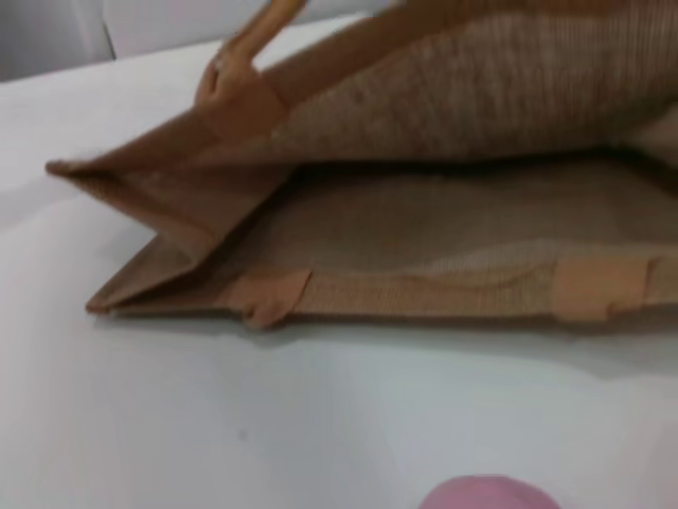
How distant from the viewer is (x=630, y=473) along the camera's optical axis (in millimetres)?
235

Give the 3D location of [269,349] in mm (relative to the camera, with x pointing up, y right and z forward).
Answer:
(-45, -37, 311)

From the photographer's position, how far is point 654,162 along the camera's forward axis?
34.9cm

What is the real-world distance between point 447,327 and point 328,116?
0.116 metres

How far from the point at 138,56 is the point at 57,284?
482mm

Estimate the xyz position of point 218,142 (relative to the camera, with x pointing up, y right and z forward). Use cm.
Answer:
(5.6, -6.3, 31.7)

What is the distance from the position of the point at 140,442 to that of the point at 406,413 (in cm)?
11.3

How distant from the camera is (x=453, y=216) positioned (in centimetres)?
34.4

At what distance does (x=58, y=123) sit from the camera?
0.618 metres

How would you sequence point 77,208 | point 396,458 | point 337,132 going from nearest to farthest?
point 396,458 < point 337,132 < point 77,208

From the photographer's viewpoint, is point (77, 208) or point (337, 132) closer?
point (337, 132)

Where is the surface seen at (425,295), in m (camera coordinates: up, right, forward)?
(-0.018, 0.037, 0.301)

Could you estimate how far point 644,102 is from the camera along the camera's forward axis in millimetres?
307

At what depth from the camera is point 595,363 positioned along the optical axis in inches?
11.00

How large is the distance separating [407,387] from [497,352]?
0.147ft

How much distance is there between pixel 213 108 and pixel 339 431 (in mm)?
155

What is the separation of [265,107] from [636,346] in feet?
0.652

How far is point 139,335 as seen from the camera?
1.088 ft

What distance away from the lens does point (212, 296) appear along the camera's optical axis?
1.094 ft

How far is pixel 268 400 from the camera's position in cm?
28.5

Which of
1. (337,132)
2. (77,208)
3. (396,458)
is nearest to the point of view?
(396,458)

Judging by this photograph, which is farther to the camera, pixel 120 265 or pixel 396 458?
pixel 120 265
